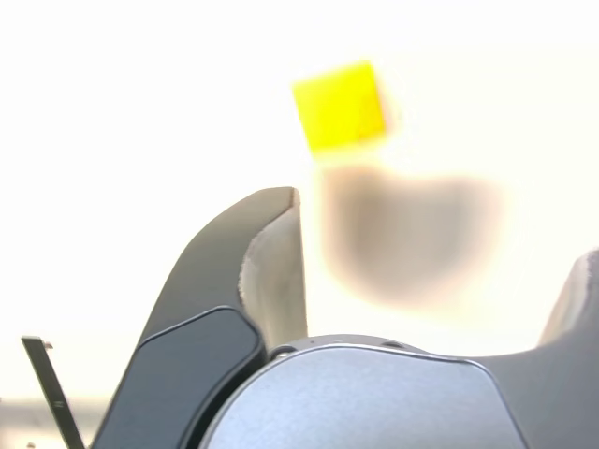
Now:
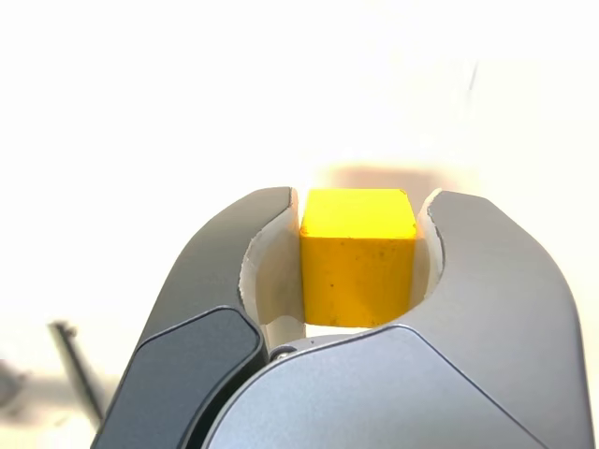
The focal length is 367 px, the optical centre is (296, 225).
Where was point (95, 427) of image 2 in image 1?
out of view
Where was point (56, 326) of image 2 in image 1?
[31, 343]
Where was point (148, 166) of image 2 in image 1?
[126, 184]
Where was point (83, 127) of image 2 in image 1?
[67, 150]
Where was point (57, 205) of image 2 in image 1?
[39, 222]
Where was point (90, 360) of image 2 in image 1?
[65, 376]
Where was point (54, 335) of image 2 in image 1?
[29, 350]
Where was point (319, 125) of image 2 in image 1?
[278, 146]
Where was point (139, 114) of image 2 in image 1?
[120, 138]
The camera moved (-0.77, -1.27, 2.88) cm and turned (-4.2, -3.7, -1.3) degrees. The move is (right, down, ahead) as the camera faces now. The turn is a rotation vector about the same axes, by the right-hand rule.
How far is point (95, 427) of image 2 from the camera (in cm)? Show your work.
Same point in image 1: out of view, so can't triangulate
Depth by eye ≈ 37.5 cm
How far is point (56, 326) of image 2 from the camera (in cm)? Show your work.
Same point in image 1: (31, 343)
Lens distortion: small
Without the rotation = (31, 343) rotated by (4.2, 3.7, 1.3) degrees = (68, 304)
Shift in y = 304 - 326 = -22 px
Pixels from centre = 304 - 225 = 79 px
Depth = (focal length × move down - pixels from centre × move ahead) / shift = (367 × (-1.27) - 79 × 2.88) / (-22) = (-466.09 - 227.52) / (-22) = -693.61 / (-22) = 31.5 cm
